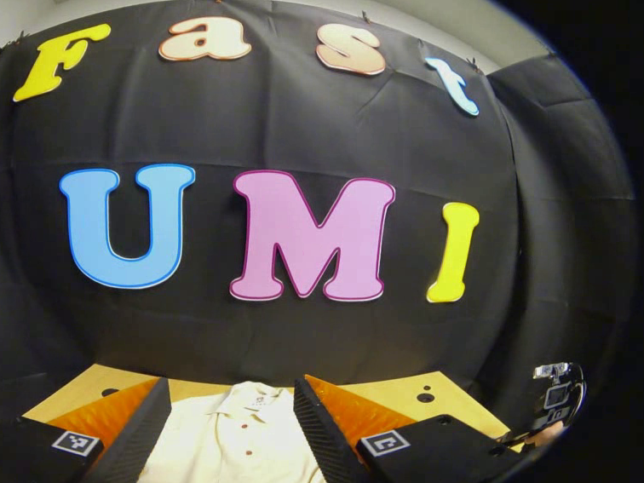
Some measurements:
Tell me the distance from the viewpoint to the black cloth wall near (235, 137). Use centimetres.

~52.2 cm.

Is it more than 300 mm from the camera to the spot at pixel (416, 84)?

Yes.

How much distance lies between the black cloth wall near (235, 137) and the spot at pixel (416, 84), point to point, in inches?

~20.8 in.

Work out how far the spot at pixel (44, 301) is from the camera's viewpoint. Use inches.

~17.4 in.

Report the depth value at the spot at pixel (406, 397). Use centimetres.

~63.3 cm.

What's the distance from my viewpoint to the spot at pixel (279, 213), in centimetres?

~56.0 cm.

